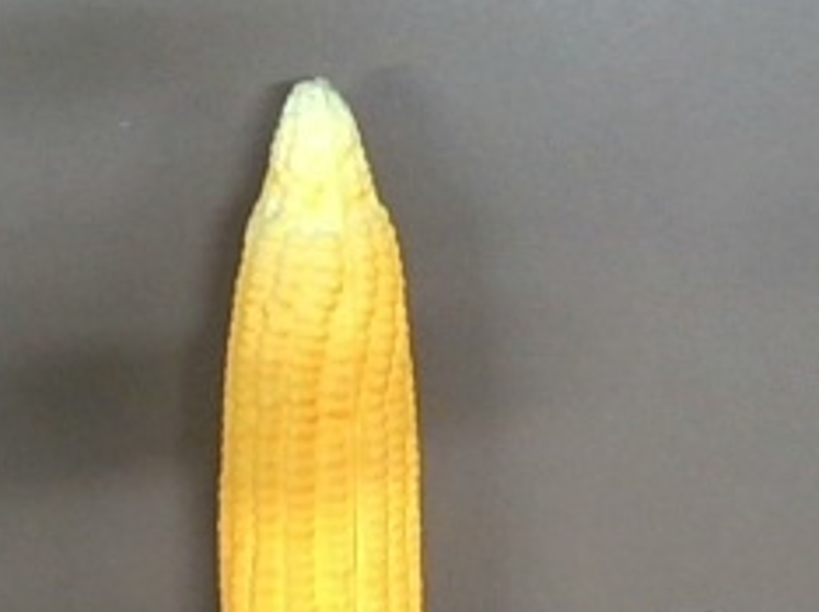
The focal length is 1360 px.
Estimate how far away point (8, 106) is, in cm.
33.4
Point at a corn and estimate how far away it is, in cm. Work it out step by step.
Location: (323, 445)
Opposite edges: (221, 508), (416, 504)
Span in pixels = √((416 − 221)² + (508 − 504)²) = 195 px
Physical span ≈ 4.6 cm
Distance = focal length × physical span ÷ span in pixels = 1360 × 4.6 ÷ 195 = 32.1 cm
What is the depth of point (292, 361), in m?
0.31
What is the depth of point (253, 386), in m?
0.31
